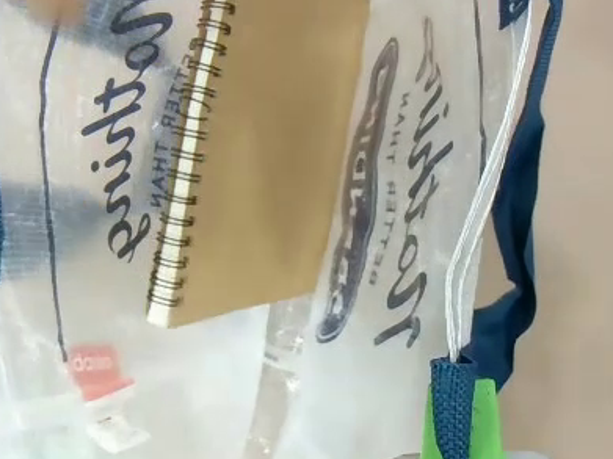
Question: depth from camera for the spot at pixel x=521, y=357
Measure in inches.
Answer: 12.7 in

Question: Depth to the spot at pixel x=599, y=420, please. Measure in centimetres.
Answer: 30.6 cm

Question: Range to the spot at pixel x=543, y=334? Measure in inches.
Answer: 12.6 in

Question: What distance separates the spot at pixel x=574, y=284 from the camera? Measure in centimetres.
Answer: 31.9 cm

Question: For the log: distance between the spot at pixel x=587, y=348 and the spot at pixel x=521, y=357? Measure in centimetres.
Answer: 4.2 cm

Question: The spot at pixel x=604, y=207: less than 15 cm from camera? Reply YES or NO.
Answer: NO

